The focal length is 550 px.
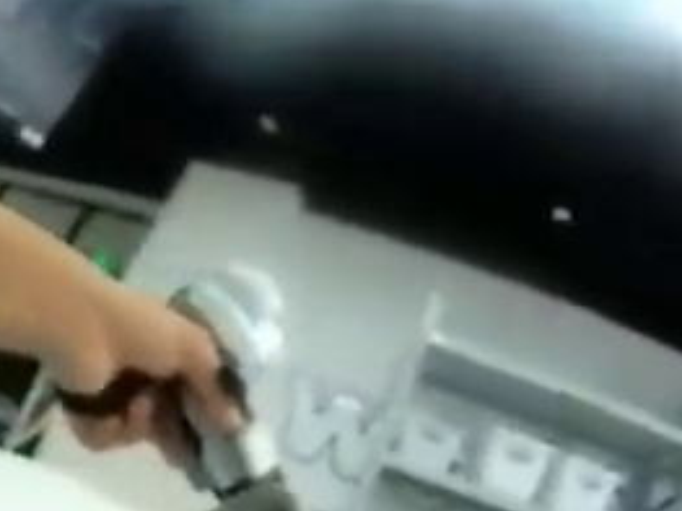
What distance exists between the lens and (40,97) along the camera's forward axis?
0.644 metres

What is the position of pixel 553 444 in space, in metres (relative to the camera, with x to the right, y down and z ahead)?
(1.164, 0.947, 2.661)

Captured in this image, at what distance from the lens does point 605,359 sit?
2.960m

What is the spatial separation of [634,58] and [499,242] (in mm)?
1516

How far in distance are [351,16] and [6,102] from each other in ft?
6.971

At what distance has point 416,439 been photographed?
2.267 m

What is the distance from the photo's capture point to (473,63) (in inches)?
95.50

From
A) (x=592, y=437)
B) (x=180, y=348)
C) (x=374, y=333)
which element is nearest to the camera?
(x=180, y=348)

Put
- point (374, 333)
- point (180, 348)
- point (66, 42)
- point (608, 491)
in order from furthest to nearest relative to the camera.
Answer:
1. point (374, 333)
2. point (608, 491)
3. point (66, 42)
4. point (180, 348)

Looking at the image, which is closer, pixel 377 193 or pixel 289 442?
pixel 289 442

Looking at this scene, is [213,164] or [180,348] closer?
[180,348]

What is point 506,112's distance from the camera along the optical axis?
2589 mm

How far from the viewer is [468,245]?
10.729 feet

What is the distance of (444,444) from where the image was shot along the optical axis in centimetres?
225.1

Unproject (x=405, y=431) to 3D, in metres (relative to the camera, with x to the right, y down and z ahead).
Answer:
(0.292, 0.751, 2.282)

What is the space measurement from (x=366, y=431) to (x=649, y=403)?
1.726 metres

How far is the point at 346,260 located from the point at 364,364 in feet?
2.098

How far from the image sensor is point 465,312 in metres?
3.098

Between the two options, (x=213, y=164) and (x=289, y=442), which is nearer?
(x=289, y=442)

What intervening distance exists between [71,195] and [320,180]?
2.154m

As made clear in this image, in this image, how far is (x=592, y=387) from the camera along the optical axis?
9.414 ft

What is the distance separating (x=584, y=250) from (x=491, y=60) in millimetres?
1322

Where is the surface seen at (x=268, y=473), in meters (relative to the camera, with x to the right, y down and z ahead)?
(-0.041, 0.128, 0.303)
